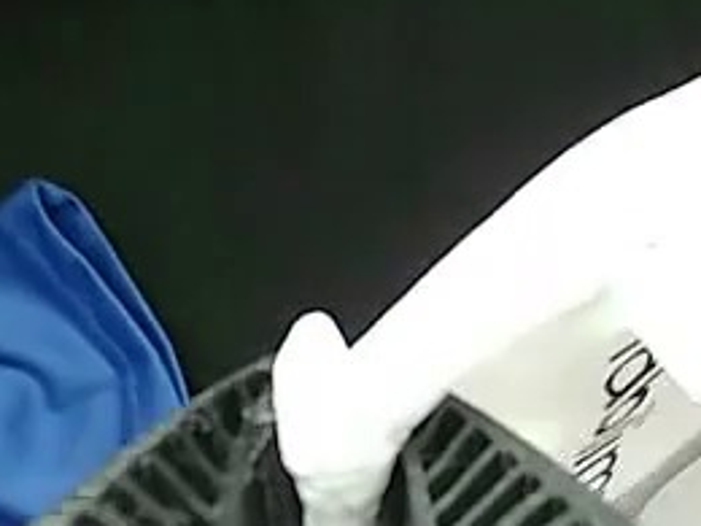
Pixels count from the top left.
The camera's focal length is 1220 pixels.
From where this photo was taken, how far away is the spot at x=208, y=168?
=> It's about 33.9 centimetres away.
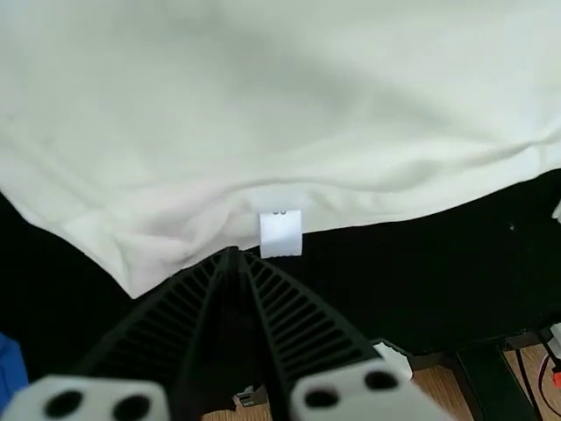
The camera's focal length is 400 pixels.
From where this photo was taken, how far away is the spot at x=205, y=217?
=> It's about 16.3 centimetres away.
